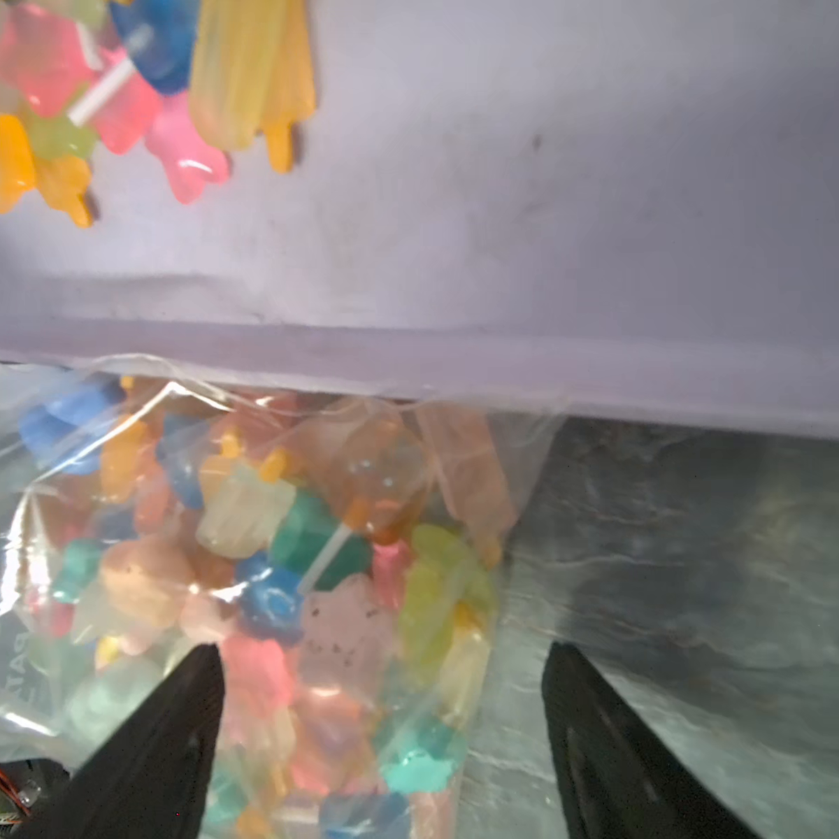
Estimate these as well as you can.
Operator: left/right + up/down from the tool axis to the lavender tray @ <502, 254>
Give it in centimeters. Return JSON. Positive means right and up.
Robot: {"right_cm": 2.2, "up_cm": 7.3}
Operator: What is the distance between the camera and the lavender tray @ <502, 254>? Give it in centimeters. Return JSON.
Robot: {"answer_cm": 8.5}
